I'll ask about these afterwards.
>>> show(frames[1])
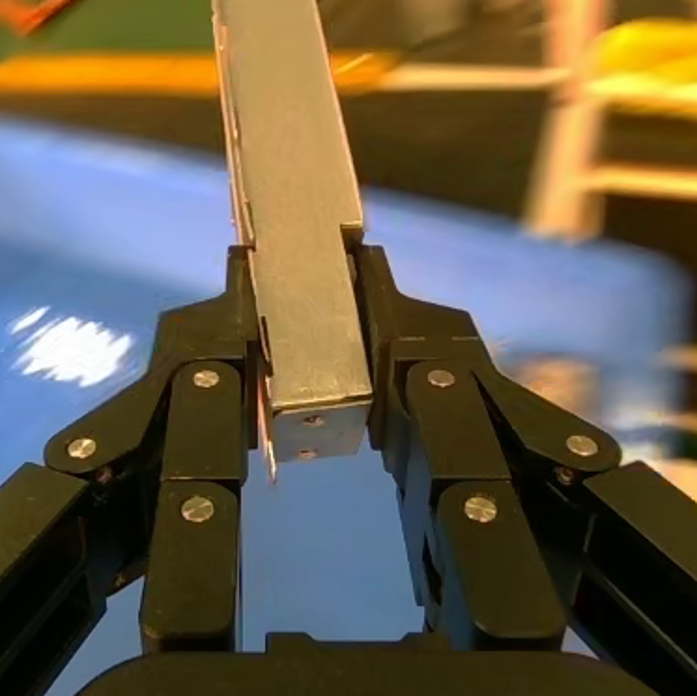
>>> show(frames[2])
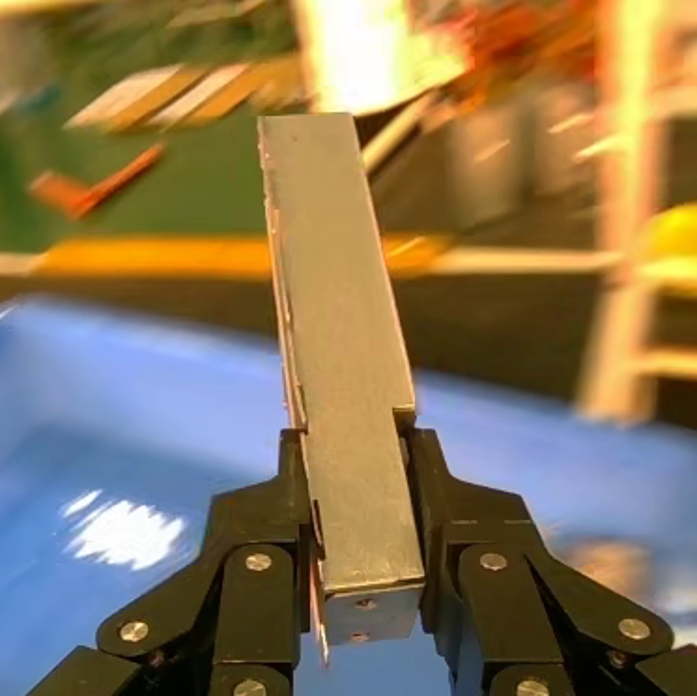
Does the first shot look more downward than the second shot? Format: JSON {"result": "yes"}
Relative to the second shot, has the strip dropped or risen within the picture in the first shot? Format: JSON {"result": "risen"}
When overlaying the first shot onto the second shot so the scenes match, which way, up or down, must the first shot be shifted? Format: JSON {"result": "down"}
